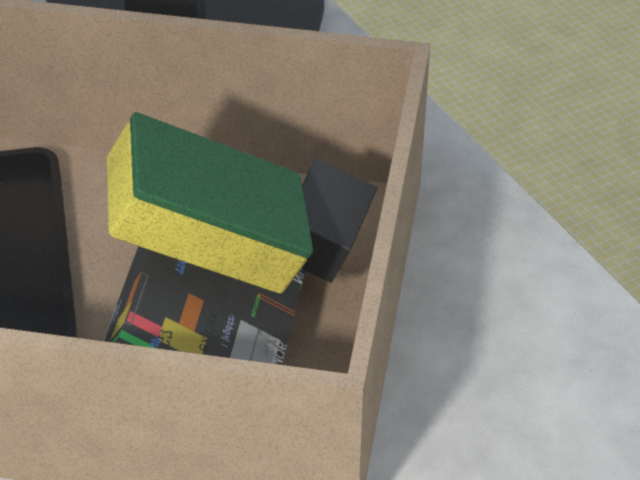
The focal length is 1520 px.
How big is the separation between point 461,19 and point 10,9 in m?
1.877

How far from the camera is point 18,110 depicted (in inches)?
42.47

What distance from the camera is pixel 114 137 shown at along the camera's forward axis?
108.1 centimetres

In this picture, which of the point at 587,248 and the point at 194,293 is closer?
the point at 194,293

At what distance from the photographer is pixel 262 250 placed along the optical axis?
2.811ft

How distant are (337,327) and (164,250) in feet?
0.531

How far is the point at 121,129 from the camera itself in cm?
107.5

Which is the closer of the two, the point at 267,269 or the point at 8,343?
the point at 8,343

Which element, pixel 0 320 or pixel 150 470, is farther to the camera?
pixel 0 320

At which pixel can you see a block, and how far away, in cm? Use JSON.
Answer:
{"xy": [333, 215], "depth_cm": 92.3}

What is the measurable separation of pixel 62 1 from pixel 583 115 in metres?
1.552

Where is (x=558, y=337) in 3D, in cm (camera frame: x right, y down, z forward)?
(15.1, 6.2, 96.7)

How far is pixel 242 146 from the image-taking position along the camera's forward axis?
106.7 cm

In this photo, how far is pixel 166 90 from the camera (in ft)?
3.423

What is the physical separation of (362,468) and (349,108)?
0.283 metres

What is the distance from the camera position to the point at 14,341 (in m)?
0.798

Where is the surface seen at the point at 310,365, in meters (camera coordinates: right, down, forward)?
(-0.006, 0.078, 0.944)

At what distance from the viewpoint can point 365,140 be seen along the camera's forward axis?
1044 millimetres
